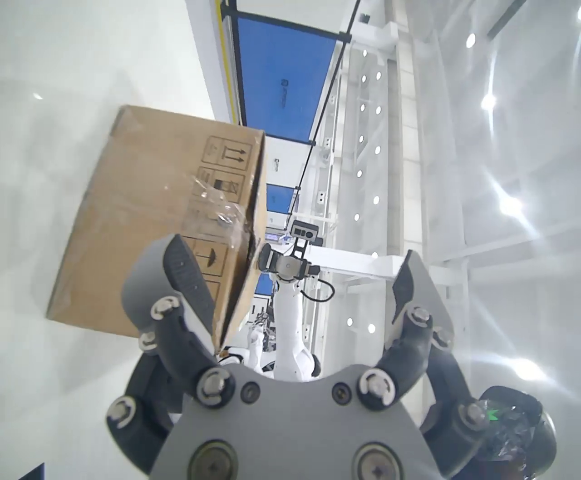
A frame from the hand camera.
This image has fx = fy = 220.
Input: How far apart, point to point, are the spot at pixel (266,437) and the spot at pixel (398,323)?
a. 5.8 centimetres
b. 3.6 centimetres
Output: a
Input: How far apart, point to point, are the spot at pixel (164,263) and the spot at pixel (267,43)?
a. 1202.9 centimetres
b. 568.3 centimetres
c. 268.5 centimetres
Output: c
Input: How far apart, point to point, are the spot at pixel (108,113) and the spot at pixel (184,452)?
a. 7.5 centimetres
b. 15.1 centimetres
c. 30.2 centimetres
d. 3.8 centimetres
Output: c
Input: Is it the spot at pixel (186,46) or the spot at pixel (266,437) that's closer to the camera?
a. the spot at pixel (266,437)
b. the spot at pixel (186,46)
Output: a
Input: Let me know the depth of the spot at pixel (267,43).
a. 133.4 centimetres
b. 89.7 centimetres
c. 198.4 centimetres
Output: c
Input: Need depth of the spot at pixel (398,323) from the camera.
a. 8.1 centimetres
b. 16.6 centimetres
Output: a
